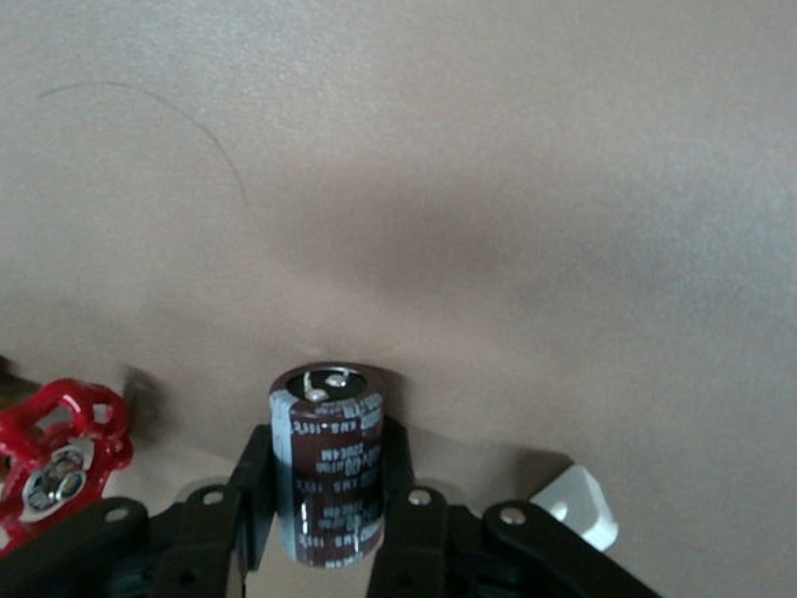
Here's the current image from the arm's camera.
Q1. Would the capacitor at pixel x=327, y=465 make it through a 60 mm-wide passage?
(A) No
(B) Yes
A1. B

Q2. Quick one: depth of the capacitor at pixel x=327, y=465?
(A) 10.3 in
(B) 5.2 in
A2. B

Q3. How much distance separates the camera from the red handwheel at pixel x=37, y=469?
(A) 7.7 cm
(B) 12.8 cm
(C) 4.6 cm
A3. B

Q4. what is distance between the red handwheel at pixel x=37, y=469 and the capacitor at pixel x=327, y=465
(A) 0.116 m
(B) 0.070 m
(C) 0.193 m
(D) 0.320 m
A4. B

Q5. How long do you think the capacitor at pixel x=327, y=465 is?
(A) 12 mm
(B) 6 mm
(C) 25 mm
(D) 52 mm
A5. D

